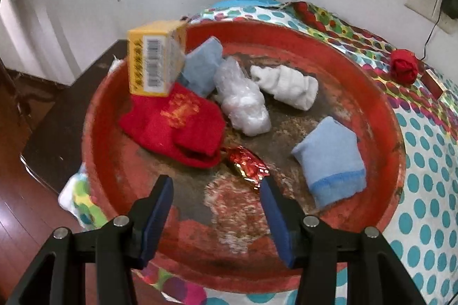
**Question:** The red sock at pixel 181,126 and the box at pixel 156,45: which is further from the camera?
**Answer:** The red sock.

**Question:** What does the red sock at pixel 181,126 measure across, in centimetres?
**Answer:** 6 cm.

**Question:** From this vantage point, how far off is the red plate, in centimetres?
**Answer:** 15 cm.

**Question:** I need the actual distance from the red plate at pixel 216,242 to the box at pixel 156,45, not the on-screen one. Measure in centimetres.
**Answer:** 15 cm.

